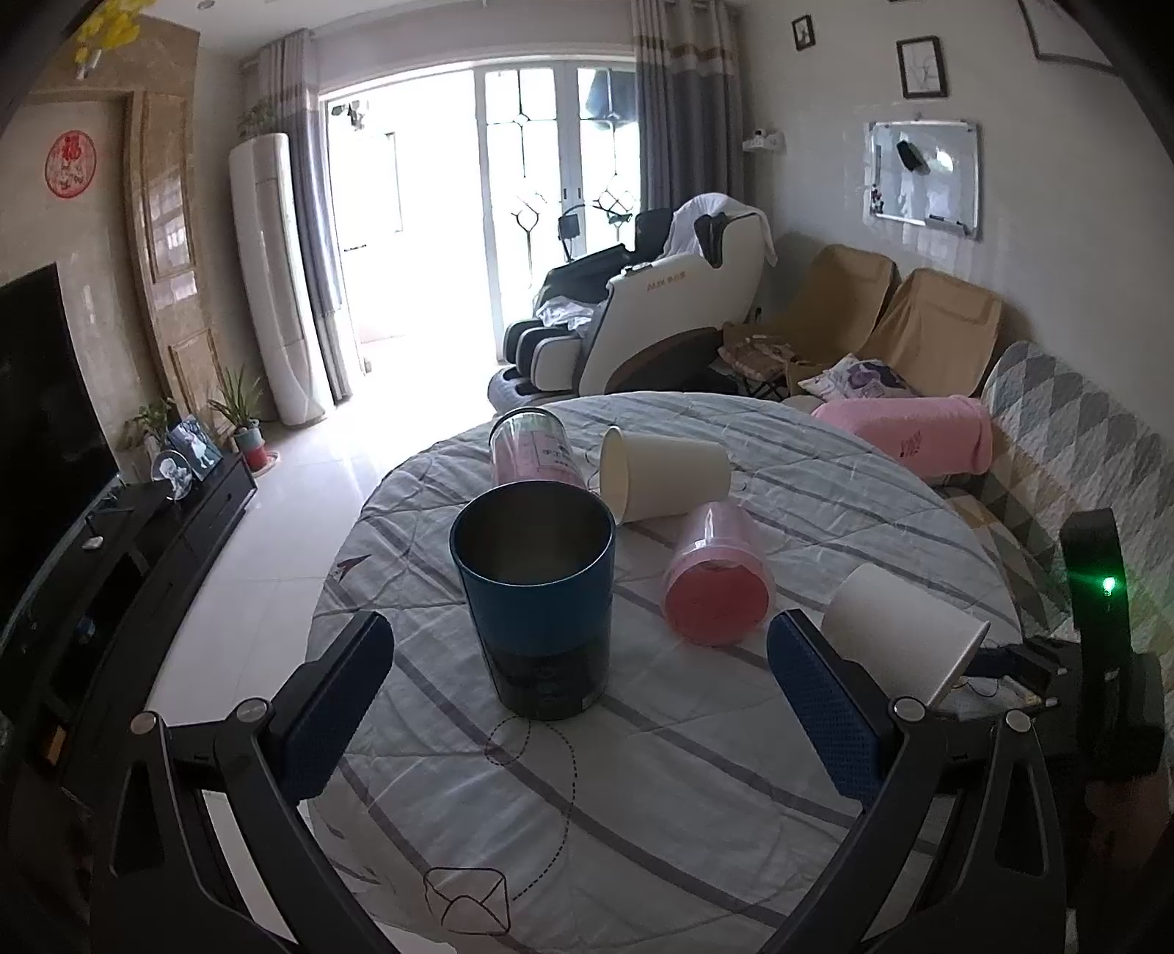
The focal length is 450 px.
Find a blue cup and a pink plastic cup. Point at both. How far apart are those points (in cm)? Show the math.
Blue cup: pixel (532, 548), depth ≈ 20.5 cm
Pink plastic cup: pixel (719, 584), depth ≈ 22.5 cm
Difference in the image plane ≈ 9.8 cm
Depth difference = 22.5 - 20.5 = 2.0 cm
Total distance = sqrt(difference in the image plane^2 + depth difference^2) = sqrt(9.8^2 + 2.0^2) = 10.0 cm
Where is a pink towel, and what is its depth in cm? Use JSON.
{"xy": [935, 435], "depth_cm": 80.3}
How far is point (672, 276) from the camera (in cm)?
158.8
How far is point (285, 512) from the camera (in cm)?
152.0
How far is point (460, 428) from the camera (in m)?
2.02
